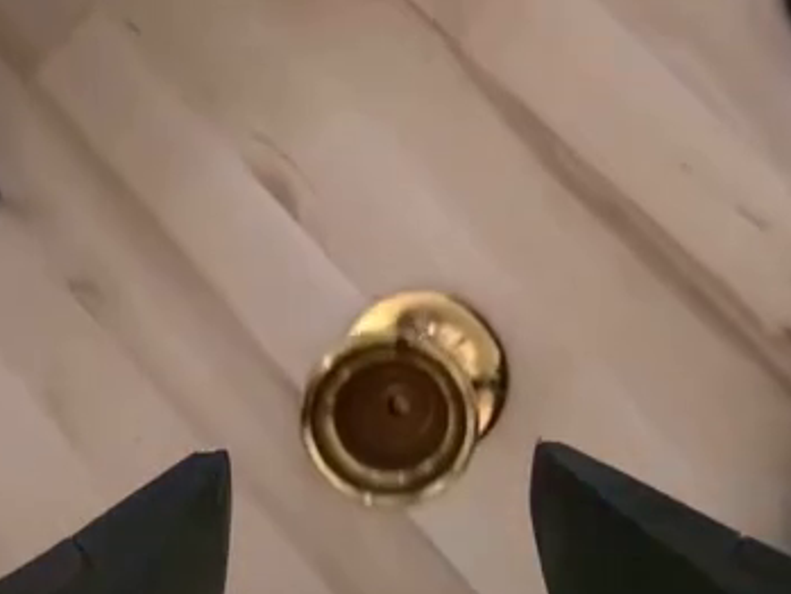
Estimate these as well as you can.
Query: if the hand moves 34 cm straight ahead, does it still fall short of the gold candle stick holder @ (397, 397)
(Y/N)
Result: N
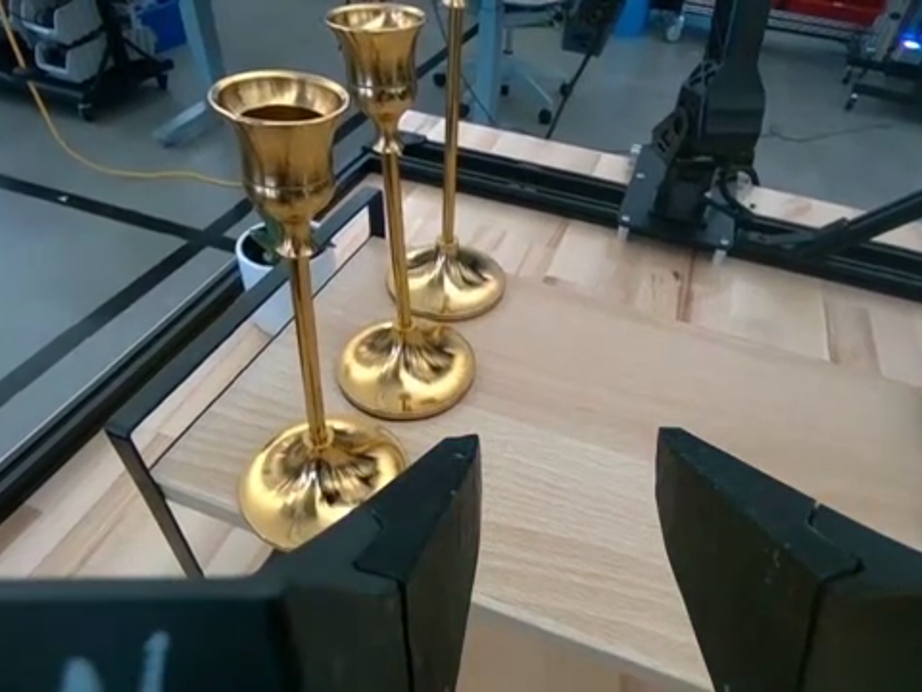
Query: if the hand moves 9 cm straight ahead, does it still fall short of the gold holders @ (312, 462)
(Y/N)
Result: Y
